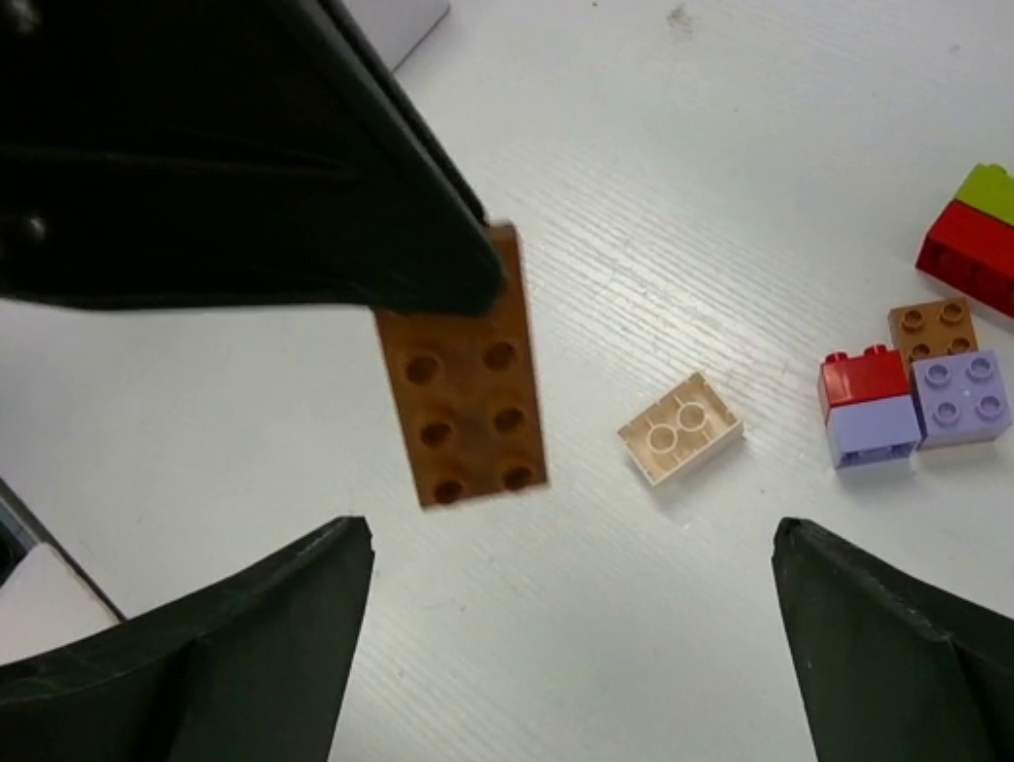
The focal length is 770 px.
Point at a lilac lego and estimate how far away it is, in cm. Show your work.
Position in the image: (960, 391)
Edge pixels: (917, 405), (1006, 392)
Span in pixels = sqrt((1006 - 917)^2 + (405 - 392)^2) = 90 px
Physical span ≈ 3.3 cm
Depth = focal length * physical span / span in pixels = 770 * 3.3 / 90 = 28.2 cm
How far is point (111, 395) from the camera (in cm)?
44.7
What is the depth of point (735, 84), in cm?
39.3
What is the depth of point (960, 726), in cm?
7.6
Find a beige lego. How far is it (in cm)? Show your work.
Position in the image: (688, 424)
Edge pixels: (635, 463), (721, 402)
Span in pixels = sqrt((721 - 635)^2 + (463 - 402)^2) = 105 px
Physical span ≈ 4.6 cm
Depth = focal length * physical span / span in pixels = 770 * 4.6 / 105 = 33.7 cm
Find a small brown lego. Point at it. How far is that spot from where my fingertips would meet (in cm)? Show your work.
Where the fingertips would meet: at (568, 533), depth ≈ 14.9 cm
Small brown lego: at (461, 370), depth ≈ 15.2 cm
Ahead = object depth - fingertip depth = 15.2 - 14.9 = 0.3 cm
Right of the fingertips ≈ -2.1 cm
Down from the fingertips ≈ -3.2 cm
Straight-line distance = sqrt(ahead^2 + right^2 + down^2) = sqrt(0.3^2 + (-2.1)^2 + (-3.2)^2) = 3.8 cm
